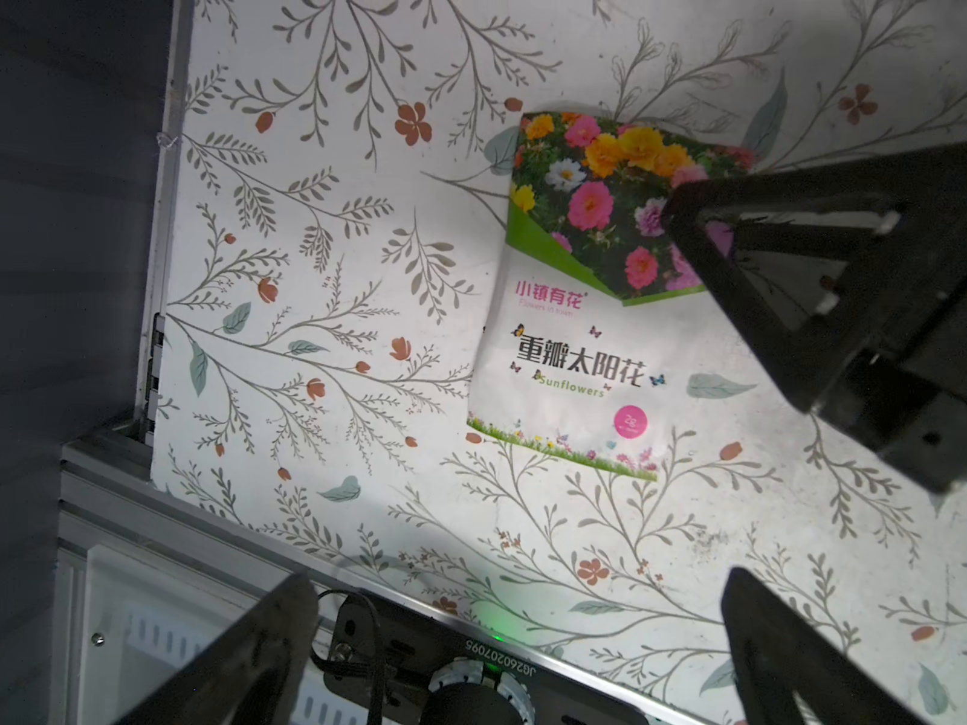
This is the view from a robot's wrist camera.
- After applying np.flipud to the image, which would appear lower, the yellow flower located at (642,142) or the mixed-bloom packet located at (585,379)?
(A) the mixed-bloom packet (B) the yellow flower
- (B)
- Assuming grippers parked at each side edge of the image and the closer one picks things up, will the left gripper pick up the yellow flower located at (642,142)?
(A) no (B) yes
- (A)
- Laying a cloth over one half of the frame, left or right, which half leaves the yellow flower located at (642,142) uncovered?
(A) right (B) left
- (B)
